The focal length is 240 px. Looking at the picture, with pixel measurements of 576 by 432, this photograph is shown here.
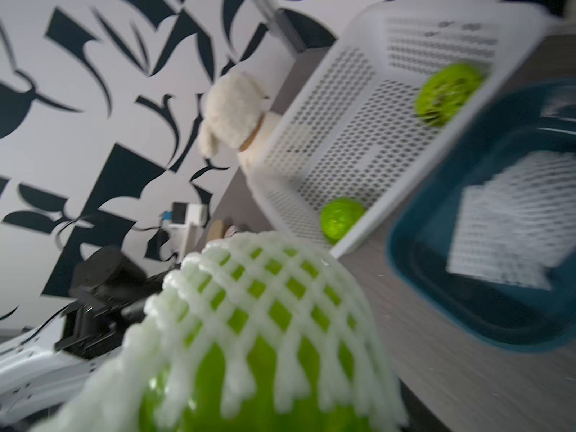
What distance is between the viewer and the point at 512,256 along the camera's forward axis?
0.883 feet

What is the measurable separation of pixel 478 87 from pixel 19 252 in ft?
3.01

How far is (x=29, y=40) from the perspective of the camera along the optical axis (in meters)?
0.40

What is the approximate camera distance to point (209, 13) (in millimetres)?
556

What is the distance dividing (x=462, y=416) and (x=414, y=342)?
0.242 feet

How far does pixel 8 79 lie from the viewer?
404mm

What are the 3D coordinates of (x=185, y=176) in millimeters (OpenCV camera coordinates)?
(-302, -106, 681)

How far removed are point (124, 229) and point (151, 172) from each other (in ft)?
0.56

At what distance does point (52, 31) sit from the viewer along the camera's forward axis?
415 mm

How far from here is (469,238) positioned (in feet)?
0.95

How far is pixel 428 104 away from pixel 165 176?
612 millimetres

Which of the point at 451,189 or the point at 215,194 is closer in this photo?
the point at 451,189

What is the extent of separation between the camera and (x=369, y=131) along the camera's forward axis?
45.9 centimetres

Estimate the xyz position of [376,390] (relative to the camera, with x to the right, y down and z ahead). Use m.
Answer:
(0.022, 0.042, 0.064)

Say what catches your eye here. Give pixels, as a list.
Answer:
- white foam net [267,269]

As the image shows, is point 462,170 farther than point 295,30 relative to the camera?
No

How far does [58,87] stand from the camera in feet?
1.47

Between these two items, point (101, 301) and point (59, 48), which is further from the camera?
point (59, 48)
